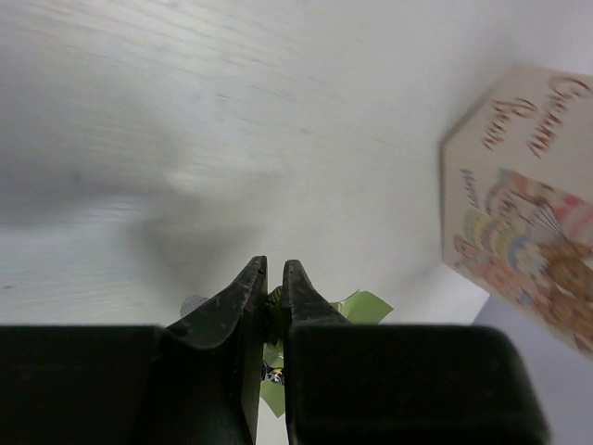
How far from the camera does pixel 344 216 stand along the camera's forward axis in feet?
0.84

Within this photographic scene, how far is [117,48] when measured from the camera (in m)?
0.12

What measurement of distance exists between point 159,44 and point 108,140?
1.54 inches

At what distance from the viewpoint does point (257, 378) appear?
9.7 cm

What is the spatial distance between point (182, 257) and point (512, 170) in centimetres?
23.7

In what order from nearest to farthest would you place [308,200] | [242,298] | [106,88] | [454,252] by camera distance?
[242,298] → [106,88] → [308,200] → [454,252]

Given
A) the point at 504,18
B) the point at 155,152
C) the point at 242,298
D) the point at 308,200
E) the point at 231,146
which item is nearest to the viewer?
the point at 242,298

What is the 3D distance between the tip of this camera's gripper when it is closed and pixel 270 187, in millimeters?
61

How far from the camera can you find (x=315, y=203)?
0.747ft

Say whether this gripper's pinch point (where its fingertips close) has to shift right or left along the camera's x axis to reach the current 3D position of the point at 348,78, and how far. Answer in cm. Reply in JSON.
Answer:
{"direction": "right", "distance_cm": 3.7}

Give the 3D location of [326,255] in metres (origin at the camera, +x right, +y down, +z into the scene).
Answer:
(0.027, 0.021, 0.266)

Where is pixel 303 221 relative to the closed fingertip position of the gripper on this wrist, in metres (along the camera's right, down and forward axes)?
(0.014, -0.020, 0.080)

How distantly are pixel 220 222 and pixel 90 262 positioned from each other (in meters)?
0.06

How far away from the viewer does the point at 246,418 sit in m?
0.08

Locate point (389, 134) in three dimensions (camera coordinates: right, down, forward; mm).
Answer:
(66, -60, 240)

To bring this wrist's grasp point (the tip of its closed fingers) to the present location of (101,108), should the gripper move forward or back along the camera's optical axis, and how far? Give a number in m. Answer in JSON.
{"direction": "back", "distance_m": 0.023}

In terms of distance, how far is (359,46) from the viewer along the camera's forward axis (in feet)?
0.61

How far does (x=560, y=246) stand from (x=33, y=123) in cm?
32.9

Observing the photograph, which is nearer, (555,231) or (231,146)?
(231,146)

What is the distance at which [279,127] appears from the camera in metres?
0.18

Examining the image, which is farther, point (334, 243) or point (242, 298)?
point (334, 243)

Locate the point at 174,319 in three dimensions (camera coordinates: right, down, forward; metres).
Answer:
(-0.064, 0.052, 0.202)

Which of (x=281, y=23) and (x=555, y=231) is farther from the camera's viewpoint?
(x=555, y=231)

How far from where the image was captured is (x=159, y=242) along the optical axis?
0.17m

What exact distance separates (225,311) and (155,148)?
0.09 meters

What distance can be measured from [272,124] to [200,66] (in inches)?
1.82

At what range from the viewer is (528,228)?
28.5 cm
